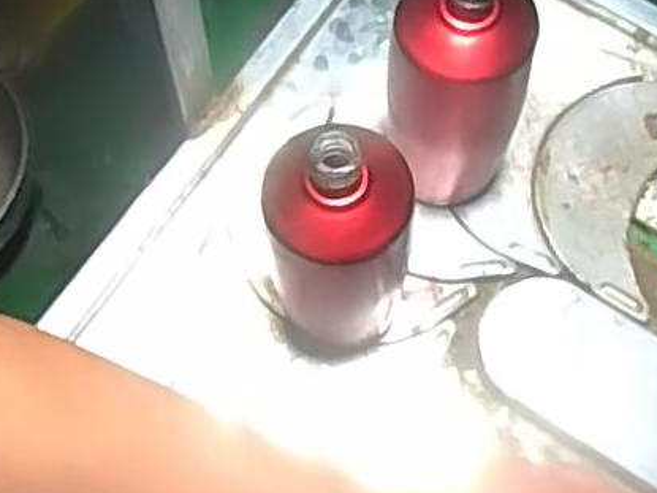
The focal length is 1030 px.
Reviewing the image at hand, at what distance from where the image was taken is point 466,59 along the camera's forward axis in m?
0.559

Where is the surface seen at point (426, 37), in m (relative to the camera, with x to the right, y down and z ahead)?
(0.054, -0.114, 0.561)

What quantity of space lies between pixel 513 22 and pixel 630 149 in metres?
0.213

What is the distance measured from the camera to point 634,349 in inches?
26.42

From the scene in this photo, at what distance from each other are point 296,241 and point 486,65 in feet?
0.478

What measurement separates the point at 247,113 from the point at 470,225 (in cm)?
17.8

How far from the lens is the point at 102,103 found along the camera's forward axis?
1499mm

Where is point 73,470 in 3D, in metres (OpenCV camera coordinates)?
(-0.092, 0.080, 0.374)

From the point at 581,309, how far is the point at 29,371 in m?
0.410

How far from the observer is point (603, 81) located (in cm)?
74.8

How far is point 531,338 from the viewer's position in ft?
2.223

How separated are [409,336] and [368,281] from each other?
6.6 centimetres

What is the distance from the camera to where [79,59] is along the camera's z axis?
1500 mm

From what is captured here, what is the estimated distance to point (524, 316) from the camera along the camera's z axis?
682 mm

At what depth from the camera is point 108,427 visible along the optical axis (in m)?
0.384

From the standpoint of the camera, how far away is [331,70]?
769mm

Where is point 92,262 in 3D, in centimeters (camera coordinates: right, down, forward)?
(-15.5, 1.0, 68.1)
